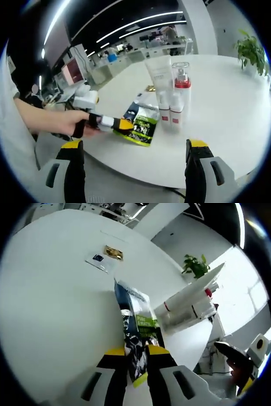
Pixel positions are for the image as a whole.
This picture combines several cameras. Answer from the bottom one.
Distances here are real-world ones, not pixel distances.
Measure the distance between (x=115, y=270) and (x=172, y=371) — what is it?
21.1cm

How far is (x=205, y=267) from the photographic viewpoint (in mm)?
657

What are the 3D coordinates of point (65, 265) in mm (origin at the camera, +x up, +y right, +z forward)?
(71, -129, 120)

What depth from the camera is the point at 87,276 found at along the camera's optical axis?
142 millimetres

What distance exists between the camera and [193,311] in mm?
147

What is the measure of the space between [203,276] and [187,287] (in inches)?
1.57

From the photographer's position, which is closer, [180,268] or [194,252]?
[180,268]

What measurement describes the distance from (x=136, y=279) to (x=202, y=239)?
2.977m

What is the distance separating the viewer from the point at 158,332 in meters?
0.169

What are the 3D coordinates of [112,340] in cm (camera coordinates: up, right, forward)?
(-5.0, -3.1, 11.5)

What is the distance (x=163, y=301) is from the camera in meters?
0.255

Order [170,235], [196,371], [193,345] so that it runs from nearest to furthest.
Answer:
1. [193,345]
2. [196,371]
3. [170,235]

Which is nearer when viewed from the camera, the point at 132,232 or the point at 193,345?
the point at 193,345

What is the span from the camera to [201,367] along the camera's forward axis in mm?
1319

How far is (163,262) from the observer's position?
0.548 metres

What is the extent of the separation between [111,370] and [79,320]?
7.6 centimetres

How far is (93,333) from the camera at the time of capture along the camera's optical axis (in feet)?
0.346
